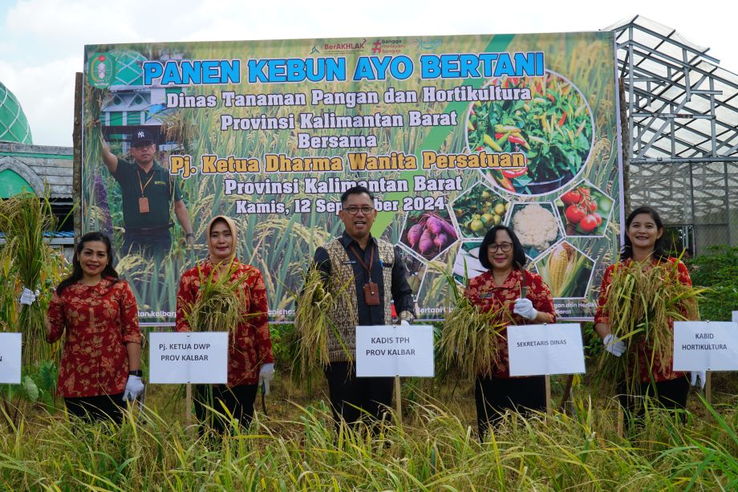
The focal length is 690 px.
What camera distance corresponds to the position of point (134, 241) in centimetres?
578

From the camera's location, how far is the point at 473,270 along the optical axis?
5719 mm

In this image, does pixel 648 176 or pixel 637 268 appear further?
pixel 648 176

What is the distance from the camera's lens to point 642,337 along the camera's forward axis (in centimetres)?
359

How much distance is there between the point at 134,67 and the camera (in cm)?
577

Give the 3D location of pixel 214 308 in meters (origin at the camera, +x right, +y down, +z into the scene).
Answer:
(-0.79, 0.32, 3.52)

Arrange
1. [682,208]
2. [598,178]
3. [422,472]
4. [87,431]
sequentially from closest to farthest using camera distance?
1. [422,472]
2. [87,431]
3. [598,178]
4. [682,208]

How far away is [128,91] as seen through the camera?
5766 millimetres

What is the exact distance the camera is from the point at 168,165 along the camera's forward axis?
5.75 m

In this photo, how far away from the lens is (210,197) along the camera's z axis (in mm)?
5734

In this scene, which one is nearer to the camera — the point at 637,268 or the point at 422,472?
the point at 422,472

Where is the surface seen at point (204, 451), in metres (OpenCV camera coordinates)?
(-0.70, 0.87, 2.93)

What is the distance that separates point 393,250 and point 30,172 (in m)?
14.9

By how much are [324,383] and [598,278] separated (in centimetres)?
262

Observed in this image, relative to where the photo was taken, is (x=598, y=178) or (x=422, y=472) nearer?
(x=422, y=472)

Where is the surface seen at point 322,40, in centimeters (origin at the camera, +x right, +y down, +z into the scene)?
(-39, -171, 573)

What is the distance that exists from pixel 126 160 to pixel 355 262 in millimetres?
2862

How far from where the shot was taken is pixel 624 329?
351 centimetres

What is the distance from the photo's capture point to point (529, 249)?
5.76 m

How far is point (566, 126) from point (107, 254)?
3.77m

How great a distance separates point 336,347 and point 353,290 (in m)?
0.32

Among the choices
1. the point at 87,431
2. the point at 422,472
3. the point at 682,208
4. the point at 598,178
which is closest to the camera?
the point at 422,472

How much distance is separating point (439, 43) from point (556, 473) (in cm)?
394
